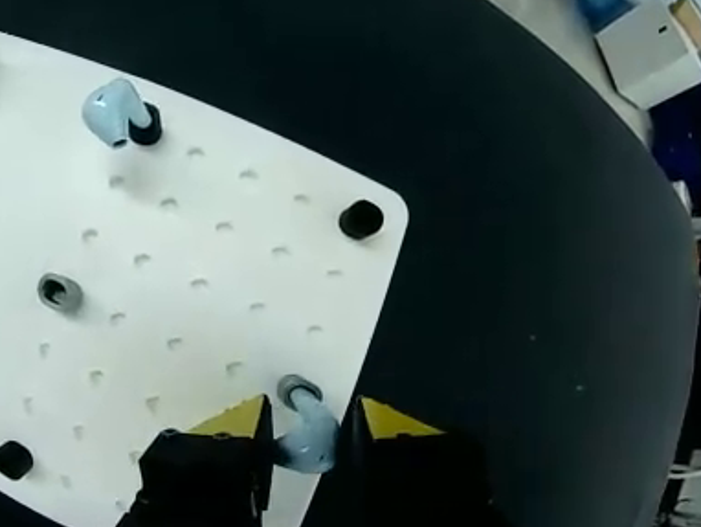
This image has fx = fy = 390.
(1) What's the camera's distance to the surface at (202, 408)? [inches]
Solution: 4.3 inches.
(2) How far is the earbud located at (305, 441) from me, looking through this camera? [inches]
Solution: 3.2 inches.
(3) How far is the surface at (279, 43) from where the picture was taken? [inches]
Solution: 5.7 inches.
(4) What's the as-the-crow-flies distance from the surface at (202, 408) to the earbud located at (305, 441)? [inches]
Solution: 1.8 inches.
